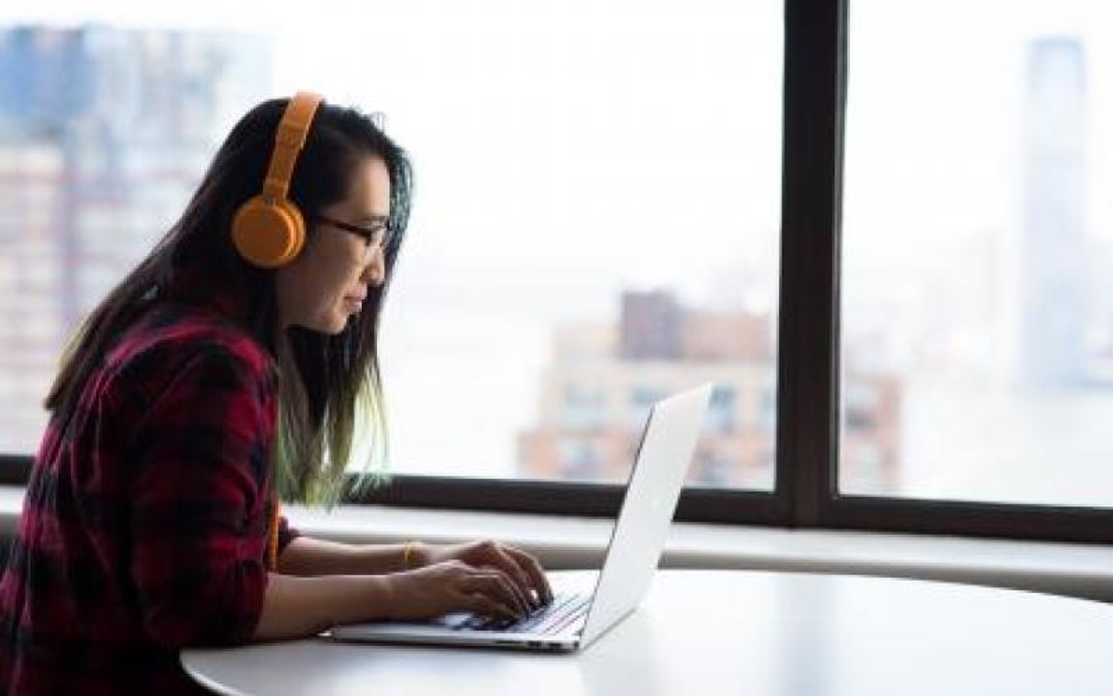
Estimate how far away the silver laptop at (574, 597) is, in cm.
230.6
